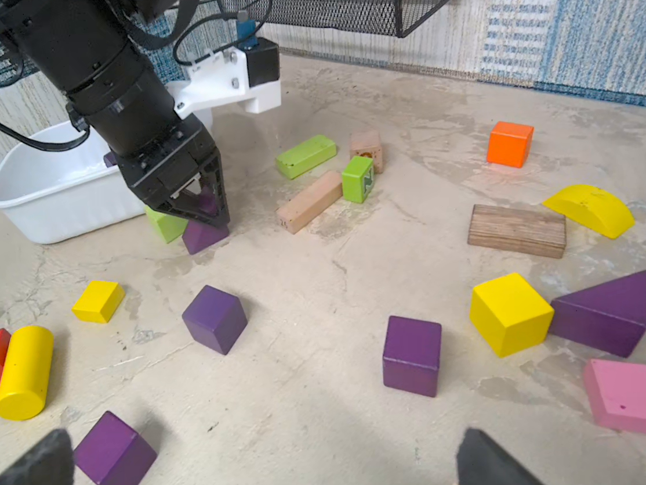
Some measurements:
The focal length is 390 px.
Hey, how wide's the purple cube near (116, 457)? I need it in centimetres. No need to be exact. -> 4
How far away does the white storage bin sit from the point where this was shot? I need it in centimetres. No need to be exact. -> 38
